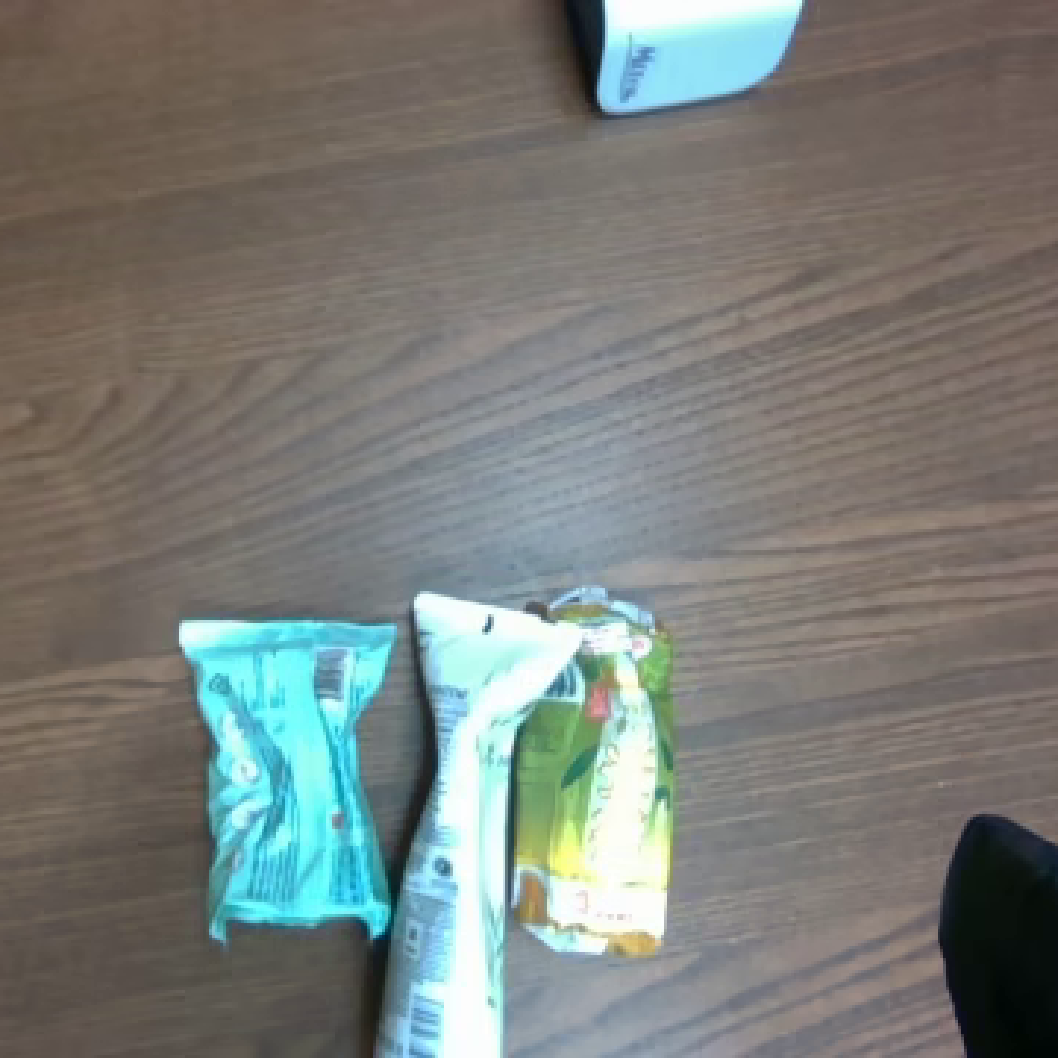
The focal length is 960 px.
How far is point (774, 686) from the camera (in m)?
0.410
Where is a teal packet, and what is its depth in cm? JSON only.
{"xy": [286, 674], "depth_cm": 38.0}
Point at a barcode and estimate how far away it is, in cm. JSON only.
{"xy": [424, 1012], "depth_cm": 34.3}
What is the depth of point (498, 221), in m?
0.445
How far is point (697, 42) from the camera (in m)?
0.414
